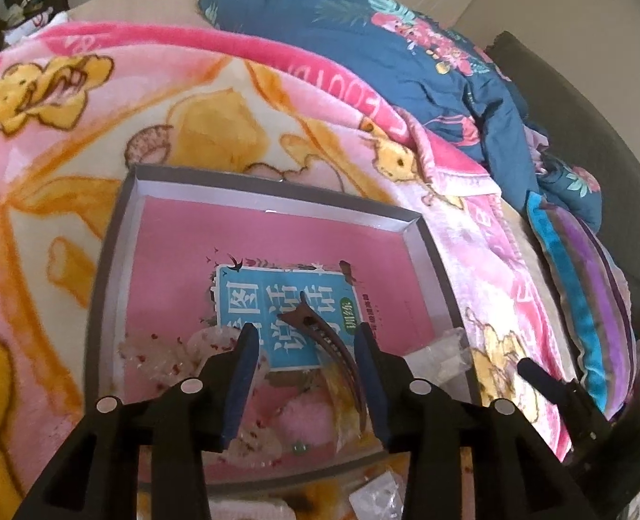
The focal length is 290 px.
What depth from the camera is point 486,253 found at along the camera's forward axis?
381mm

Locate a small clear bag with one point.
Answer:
(377, 505)

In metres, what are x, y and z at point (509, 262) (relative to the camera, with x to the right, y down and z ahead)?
(0.317, 0.003, 0.413)

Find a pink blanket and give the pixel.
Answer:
(46, 173)

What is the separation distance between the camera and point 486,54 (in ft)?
4.749

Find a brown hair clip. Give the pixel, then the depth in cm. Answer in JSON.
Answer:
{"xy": [329, 344], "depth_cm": 20.0}

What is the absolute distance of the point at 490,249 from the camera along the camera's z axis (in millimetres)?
420

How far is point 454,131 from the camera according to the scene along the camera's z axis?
1.832 ft

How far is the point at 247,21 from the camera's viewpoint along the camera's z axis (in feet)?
1.386

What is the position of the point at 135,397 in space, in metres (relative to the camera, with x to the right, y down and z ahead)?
(-0.115, 0.087, 0.142)

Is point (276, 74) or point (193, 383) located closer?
point (193, 383)

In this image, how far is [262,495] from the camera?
124 millimetres

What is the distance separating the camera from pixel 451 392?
25.0cm

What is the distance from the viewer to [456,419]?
6.5 cm

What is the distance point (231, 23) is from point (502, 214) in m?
0.716

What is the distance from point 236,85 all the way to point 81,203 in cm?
27.4

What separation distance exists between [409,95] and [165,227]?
452 millimetres

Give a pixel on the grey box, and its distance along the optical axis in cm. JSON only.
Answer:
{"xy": [117, 244], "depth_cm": 16.9}

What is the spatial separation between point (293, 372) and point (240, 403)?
0.415 ft

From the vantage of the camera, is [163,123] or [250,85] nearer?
[163,123]

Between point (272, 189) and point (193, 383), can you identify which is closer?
point (193, 383)

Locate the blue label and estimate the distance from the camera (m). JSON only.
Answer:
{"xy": [258, 306], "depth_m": 0.216}
